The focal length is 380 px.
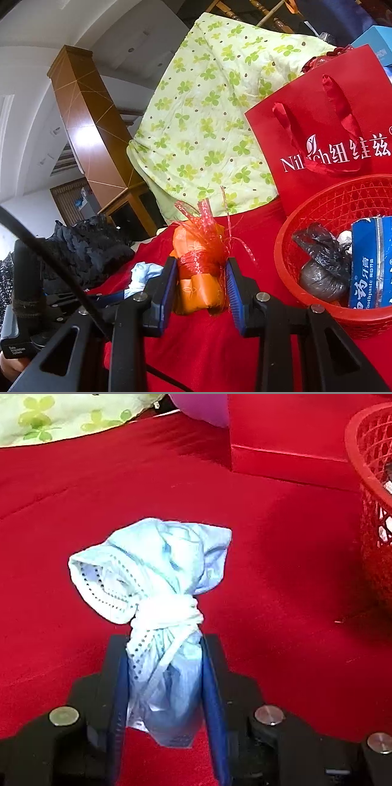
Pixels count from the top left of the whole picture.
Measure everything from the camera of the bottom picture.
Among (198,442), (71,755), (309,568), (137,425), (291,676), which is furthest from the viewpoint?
(137,425)

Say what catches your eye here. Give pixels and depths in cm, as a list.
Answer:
- knotted pale-blue face mask [159, 570]: 12.1 cm

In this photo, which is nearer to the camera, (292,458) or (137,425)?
(292,458)

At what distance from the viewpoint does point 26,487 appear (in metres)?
0.59

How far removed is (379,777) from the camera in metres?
0.06

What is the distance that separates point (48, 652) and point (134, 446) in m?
0.43

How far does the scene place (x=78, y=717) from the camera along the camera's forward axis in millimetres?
81

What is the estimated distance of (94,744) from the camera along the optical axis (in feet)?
0.25

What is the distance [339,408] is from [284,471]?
0.12 meters

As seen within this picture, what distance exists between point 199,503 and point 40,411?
1.854 ft

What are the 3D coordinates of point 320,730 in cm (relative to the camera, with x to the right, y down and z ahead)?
(9.4, 10.7, 25.8)

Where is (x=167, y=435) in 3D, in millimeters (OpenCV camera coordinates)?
(-50, -287, 653)

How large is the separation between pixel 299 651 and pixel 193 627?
21.1 centimetres

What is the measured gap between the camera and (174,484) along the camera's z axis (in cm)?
50.7

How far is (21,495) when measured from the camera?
570 millimetres

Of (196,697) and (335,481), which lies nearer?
(196,697)

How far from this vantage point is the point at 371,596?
33.1 cm

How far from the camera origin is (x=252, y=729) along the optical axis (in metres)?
0.08
